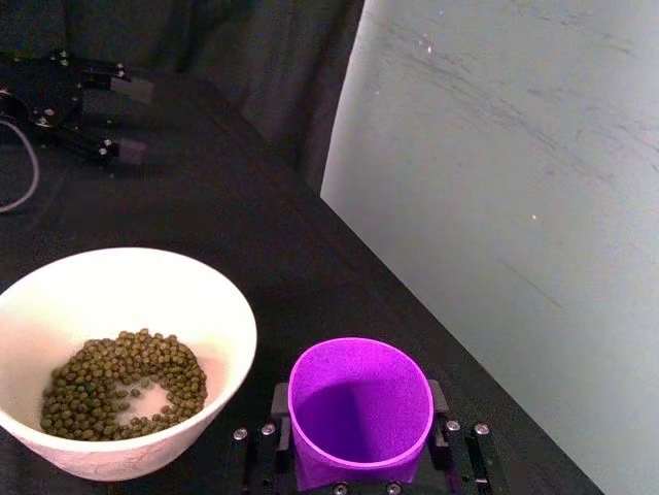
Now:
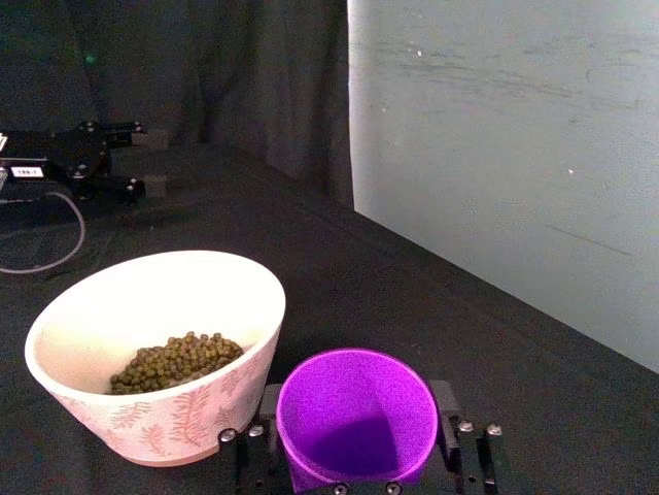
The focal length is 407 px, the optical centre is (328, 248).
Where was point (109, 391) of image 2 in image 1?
[50, 388]
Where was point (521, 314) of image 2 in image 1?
[460, 362]
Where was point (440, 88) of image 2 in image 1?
[438, 93]
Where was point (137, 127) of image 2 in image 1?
[119, 71]
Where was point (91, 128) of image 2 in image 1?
[64, 61]
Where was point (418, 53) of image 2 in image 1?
[428, 49]
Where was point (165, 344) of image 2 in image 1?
[115, 338]
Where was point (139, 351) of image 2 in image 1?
[87, 343]
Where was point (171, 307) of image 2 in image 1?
[130, 303]
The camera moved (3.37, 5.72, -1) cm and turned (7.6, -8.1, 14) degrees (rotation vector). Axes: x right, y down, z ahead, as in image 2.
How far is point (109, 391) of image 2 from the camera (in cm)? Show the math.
Match in image 1: (50, 388)
Lens distortion: small
Without the rotation = (50, 388) rotated by (-7.6, 8.1, -14) degrees = (159, 495)
Parallax in y = 495 − 391 = 104 px
Pixels from centre = 495 − 248 = 247 px
Depth = (focal length × move down − pixels from centre × move ahead) / parallax = (407 × 5.72 − 247 × (-1)) / 104 = (2328.04 − (-247)) / 104 = 2575.04 / 104 = 24.8 cm
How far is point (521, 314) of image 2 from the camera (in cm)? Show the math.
Match in image 1: (460, 362)
Lens distortion: small
Without the rotation = (460, 362) rotated by (-7.6, 8.1, -14) degrees = (568, 384)
Parallax in y = 384 − 314 = 70 px
Pixels from centre = 384 − 248 = 136 px
Depth = (focal length × move down − pixels from centre × move ahead) / parallax = (407 × 5.72 − 136 × (-1)) / 70 = (2328.04 − (-136)) / 70 = 2464.04 / 70 = 35.2 cm
